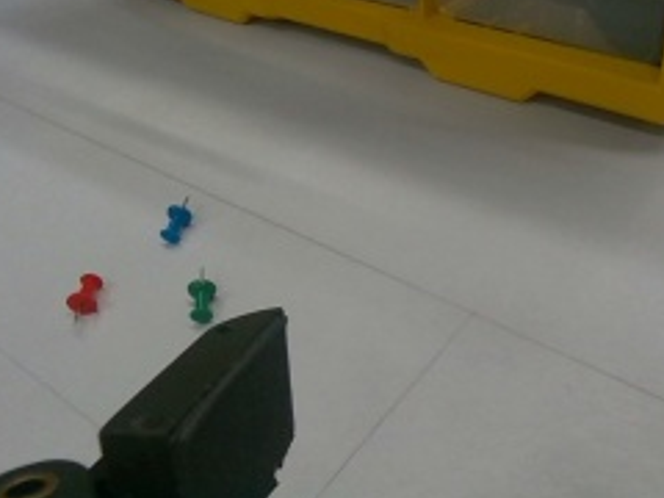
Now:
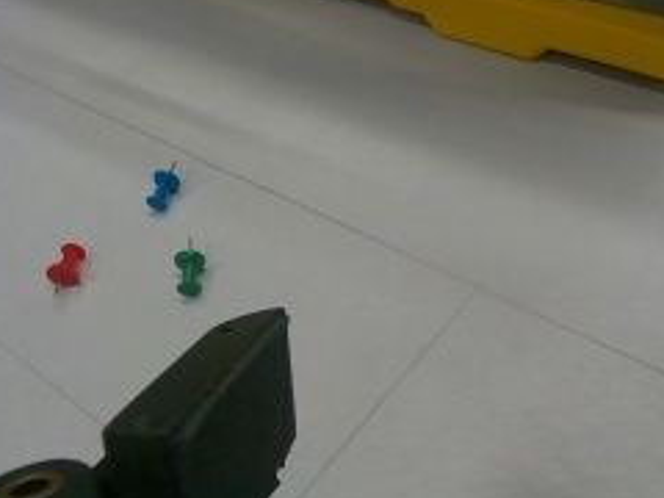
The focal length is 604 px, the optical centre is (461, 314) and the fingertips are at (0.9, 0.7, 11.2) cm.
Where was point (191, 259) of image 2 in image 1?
[203, 288]
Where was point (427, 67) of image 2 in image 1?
[424, 109]
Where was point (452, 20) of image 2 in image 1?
[447, 65]
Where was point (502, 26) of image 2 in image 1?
[494, 70]
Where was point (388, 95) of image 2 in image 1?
[388, 134]
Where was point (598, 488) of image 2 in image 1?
out of view
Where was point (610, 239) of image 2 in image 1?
[595, 268]
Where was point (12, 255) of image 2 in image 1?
[33, 285]
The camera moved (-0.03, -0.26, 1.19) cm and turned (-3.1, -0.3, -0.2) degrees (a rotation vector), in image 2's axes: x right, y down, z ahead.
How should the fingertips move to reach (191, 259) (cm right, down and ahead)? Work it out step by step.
Same point in image 1: (203, 288)
Lens distortion: small
With the camera's turn undone = (203, 288) rotated by (3.1, 0.3, 0.2) degrees = (206, 254)
Parallax in x = 206 − 191 = 15 px
Pixels from centre = 206 − 461 = -255 px
Depth = (focal length × move right − pixels from centre × move ahead) ÷ parallax = (604 × (-0.03) − (-255) × 1.19) ÷ 15 = (-18.12 − (-303.45)) ÷ 15 = 285.33 ÷ 15 = 19.0 cm
Right of the camera = (x − centre x) × depth ÷ focal length = (191 − 461) × 19.0 ÷ 604 = -8.5 cm
Down from the camera = (y − centre y) × depth ÷ focal length = (259 − 314) × 19.0 ÷ 604 = -1.7 cm
From the fingertips = (right, down, depth) − fingertips = (-8.5, -1.7, 19.0) − (0.9, 0.7, 11.2) = (-9.4, -2.4, 7.8) cm
Between the fingers? no
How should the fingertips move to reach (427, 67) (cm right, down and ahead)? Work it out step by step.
Same point in image 1: (424, 109)
Lens distortion: small
With the camera's turn undone = (424, 109) rotated by (3.1, 0.3, 0.2) degrees = (427, 72)
Parallax in y = 72 − 67 = 5 px, too small to triangulate
Depth by eye ≈ 26.2 cm
Right of the camera = (x − centre x) × depth ÷ focal length = (427 − 461) × 26.2 ÷ 604 = -1.5 cm
Down from the camera = (y − centre y) × depth ÷ focal length = (67 − 314) × 26.2 ÷ 604 = -10.7 cm
From the fingertips = (right, down, depth) − fingertips = (-1.5, -10.7, 26.2) − (0.9, 0.7, 11.2) = (-2.4, -11.4, 15.0) cm
Between the fingers? no
